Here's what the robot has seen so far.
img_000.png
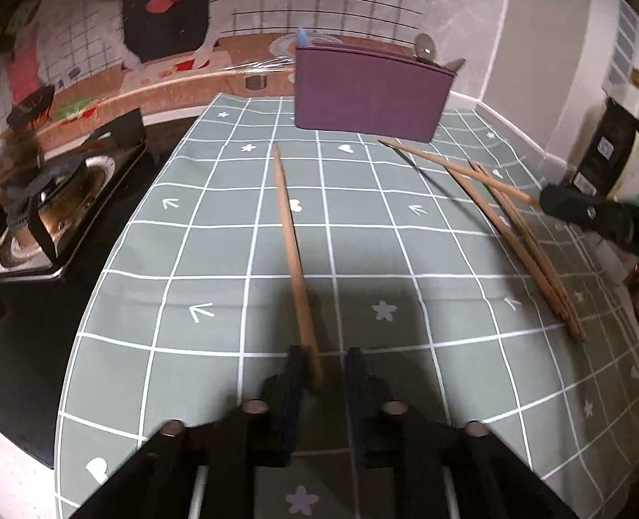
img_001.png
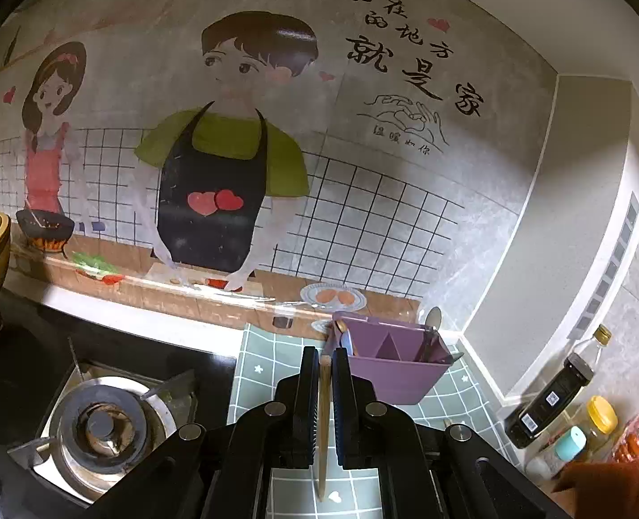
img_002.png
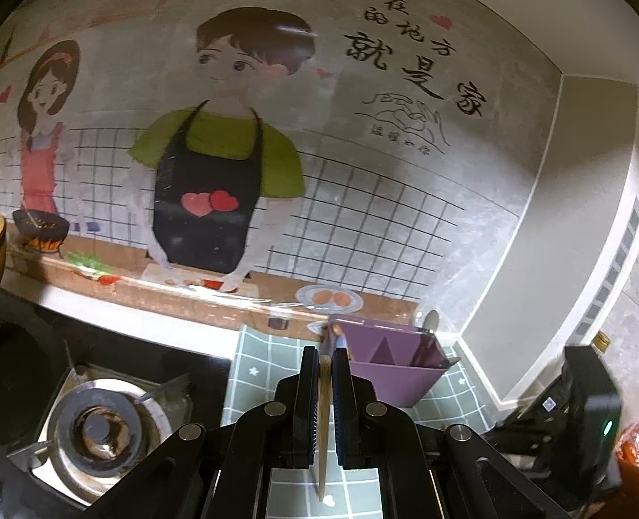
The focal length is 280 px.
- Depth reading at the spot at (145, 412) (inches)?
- 9.9 inches.
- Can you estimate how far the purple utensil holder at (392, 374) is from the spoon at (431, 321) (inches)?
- 4.7 inches.
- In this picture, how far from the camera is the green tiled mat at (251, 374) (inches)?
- 14.5 inches.
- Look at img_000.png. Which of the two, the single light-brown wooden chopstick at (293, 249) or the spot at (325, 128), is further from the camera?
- The spot at (325, 128).
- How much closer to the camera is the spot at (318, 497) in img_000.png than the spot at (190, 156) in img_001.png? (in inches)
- 10.2 inches.
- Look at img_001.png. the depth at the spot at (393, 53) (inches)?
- 11.9 inches.
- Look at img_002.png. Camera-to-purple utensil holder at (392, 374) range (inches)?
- 13.3 inches.
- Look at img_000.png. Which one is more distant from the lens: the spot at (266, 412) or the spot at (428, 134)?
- The spot at (428, 134).
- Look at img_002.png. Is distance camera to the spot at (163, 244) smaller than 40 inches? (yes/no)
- Yes.
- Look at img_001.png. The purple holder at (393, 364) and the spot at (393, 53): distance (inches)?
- 17.3 inches.
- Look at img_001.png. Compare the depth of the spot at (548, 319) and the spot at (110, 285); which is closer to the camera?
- The spot at (548, 319).
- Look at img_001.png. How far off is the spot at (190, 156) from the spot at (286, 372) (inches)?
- 13.9 inches.
